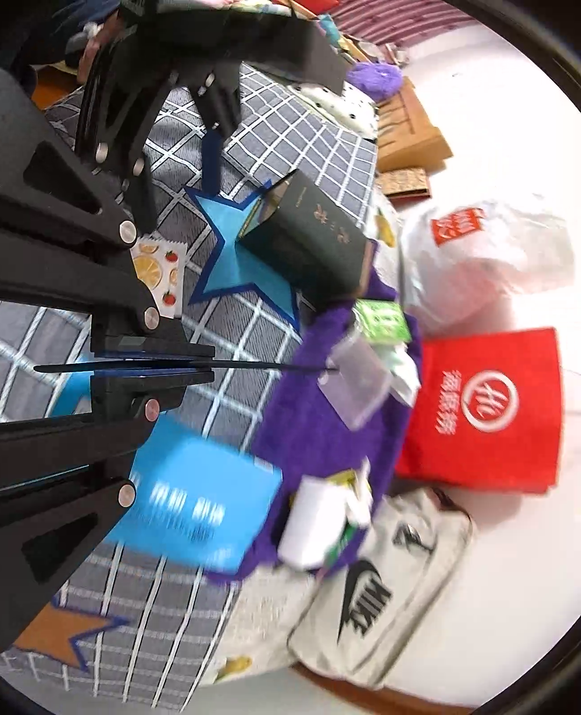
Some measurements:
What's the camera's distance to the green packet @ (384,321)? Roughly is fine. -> 30 cm
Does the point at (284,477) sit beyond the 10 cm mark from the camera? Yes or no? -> yes
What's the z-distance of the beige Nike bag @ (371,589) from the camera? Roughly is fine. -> 25 cm
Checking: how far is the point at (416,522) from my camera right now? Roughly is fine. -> 30 cm
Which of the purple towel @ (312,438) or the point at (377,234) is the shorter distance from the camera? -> the purple towel @ (312,438)
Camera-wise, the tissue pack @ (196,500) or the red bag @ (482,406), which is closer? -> the tissue pack
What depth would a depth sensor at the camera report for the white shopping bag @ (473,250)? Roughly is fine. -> 31 cm
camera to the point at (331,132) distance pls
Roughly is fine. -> 35 cm
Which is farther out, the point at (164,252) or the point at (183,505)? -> the point at (164,252)
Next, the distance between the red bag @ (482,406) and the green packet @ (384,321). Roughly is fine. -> 19 cm
